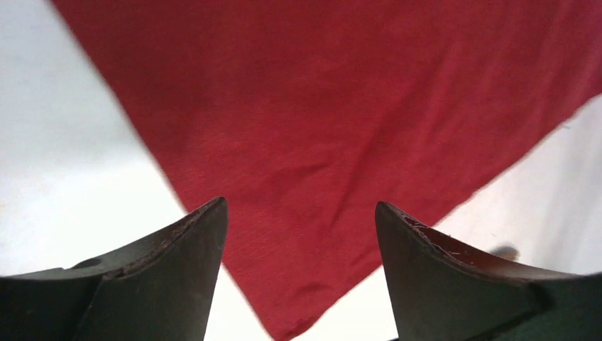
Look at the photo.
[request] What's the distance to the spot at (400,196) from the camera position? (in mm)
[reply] 272 mm
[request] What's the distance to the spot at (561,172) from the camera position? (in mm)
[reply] 396 mm
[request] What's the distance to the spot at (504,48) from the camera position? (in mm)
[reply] 280 mm
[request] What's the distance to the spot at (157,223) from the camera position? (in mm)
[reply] 186 mm
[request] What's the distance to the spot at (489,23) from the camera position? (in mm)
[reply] 262 mm
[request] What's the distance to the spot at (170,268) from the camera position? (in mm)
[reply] 88 mm
